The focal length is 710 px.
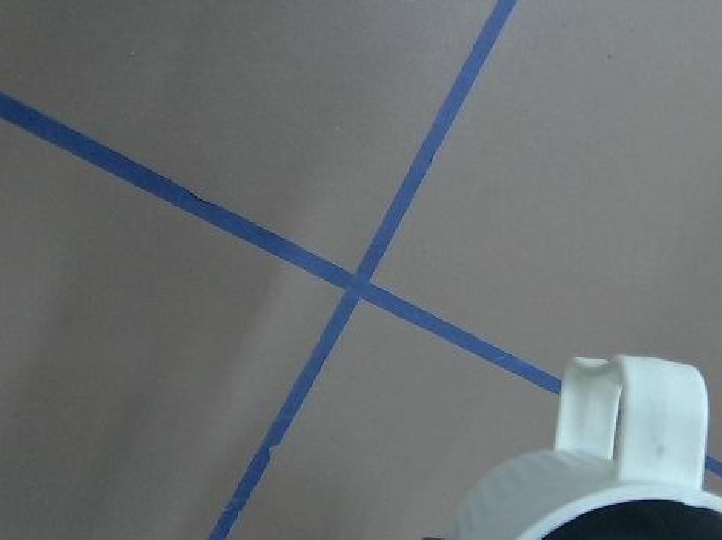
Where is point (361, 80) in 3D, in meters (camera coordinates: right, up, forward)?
(0.001, 0.096, 0.368)

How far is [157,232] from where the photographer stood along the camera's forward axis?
1.154 ft

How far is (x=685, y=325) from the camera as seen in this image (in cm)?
48.2

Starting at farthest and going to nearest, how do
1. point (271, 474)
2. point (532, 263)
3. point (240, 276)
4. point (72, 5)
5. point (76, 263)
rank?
point (532, 263) → point (271, 474) → point (240, 276) → point (76, 263) → point (72, 5)

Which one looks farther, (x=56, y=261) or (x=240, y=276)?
(x=240, y=276)

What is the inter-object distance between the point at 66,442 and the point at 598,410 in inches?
10.61

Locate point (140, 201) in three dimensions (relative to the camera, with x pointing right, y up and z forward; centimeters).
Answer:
(-10.4, 3.2, 34.6)

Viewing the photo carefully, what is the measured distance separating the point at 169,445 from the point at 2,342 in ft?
0.313

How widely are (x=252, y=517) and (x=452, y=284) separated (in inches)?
6.88

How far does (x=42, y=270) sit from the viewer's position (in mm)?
339

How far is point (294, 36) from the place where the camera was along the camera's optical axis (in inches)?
13.88

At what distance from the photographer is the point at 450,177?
1.303 ft

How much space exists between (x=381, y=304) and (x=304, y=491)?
0.387 feet

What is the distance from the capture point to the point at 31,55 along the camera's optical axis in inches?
12.53

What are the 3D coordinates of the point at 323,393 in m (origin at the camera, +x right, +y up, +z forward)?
(-0.021, -0.069, 0.401)

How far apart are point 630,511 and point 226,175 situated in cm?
24.2

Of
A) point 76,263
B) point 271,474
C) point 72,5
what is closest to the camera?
point 72,5

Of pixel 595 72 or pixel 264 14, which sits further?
pixel 595 72

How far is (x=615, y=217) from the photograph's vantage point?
0.441 meters

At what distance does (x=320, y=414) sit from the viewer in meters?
0.403

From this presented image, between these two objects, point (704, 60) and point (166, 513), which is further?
point (704, 60)

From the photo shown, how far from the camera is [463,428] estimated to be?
439 millimetres

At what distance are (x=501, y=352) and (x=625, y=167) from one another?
0.450 ft
